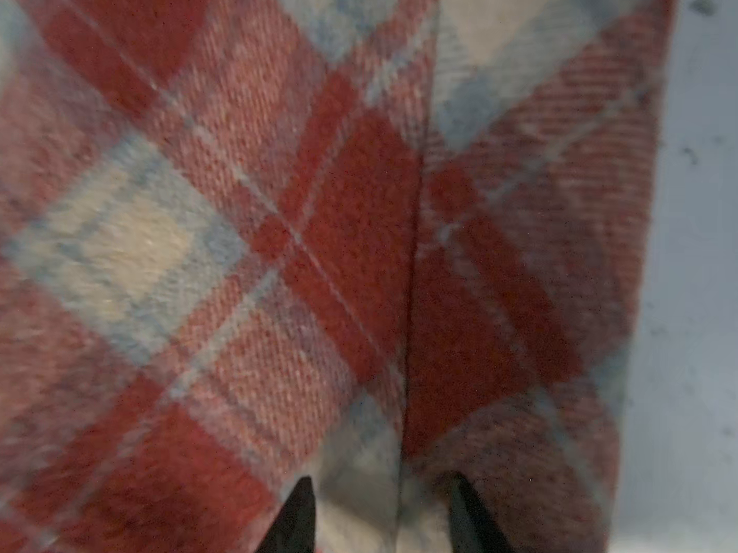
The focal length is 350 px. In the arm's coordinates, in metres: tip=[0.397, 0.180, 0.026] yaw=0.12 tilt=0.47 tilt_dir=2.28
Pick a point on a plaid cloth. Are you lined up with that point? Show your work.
Plaid cloth: pixel (259, 214)
Going straight down, the gripper lands at: (375, 486)
Offset right in the image ≈ -0.029 m
Offset up in the image ≈ 0.070 m
Image right, in the arm's axes = (cos(yaw), sin(yaw)) = (cos(0.12), sin(0.12)) = (0.993, 0.120)
Image up, in the arm's axes = (-sin(yaw), cos(yaw)) = (-0.120, 0.993)
Move = offset right × image right + offset up × image up = -0.029 × (0.993, 0.120) + 0.070 × (-0.120, 0.993) = (-0.037, 0.066) m
Goal = tip + move = (0.397, 0.180) + (-0.037, 0.066) = (0.360, 0.246) m
Length of the move = √((-0.037)² + 0.066²) = 0.076 m
Lined up (within 0.02 m)? 0.076 ≥ 0.02, so no
